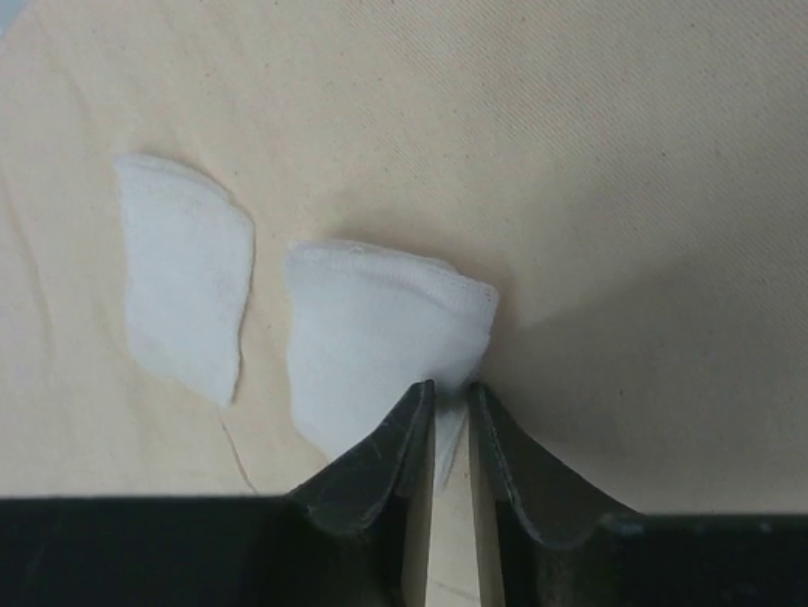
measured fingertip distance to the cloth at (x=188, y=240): 0.094 metres.
